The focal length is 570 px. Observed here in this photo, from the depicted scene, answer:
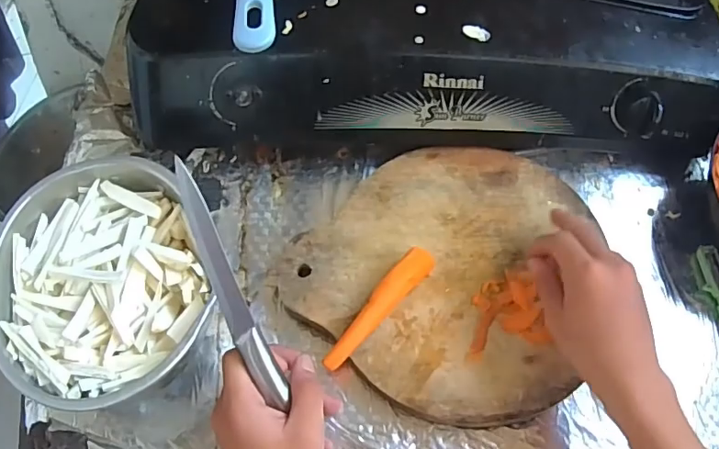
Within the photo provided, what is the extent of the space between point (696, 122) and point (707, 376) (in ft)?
0.817

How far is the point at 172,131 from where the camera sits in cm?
50.4

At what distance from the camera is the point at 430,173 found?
0.484m

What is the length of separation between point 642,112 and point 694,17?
153 mm

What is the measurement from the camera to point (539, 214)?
1.527 feet

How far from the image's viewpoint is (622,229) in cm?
47.8

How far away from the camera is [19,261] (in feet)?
1.300

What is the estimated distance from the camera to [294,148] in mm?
521

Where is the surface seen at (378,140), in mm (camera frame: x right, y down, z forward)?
(17, -78, 522)

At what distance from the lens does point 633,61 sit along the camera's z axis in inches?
17.53

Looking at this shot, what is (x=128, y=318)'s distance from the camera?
378 millimetres

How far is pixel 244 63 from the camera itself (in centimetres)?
44.8

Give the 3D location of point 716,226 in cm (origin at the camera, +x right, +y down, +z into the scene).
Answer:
(32.5, -0.3, 44.3)

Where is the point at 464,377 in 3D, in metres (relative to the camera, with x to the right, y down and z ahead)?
(0.075, 0.112, 0.396)
